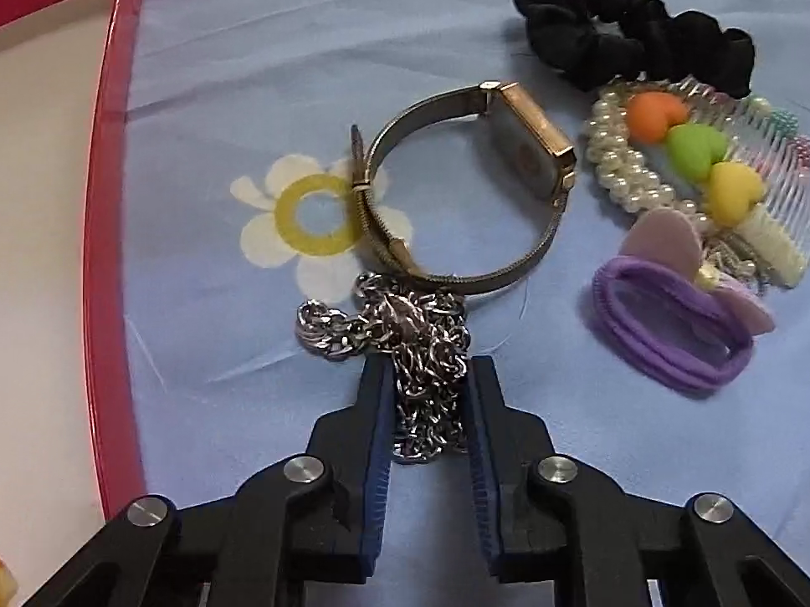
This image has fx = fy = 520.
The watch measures 59mm across.
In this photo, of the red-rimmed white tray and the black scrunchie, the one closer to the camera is the red-rimmed white tray.
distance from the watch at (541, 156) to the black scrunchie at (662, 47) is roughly 60mm
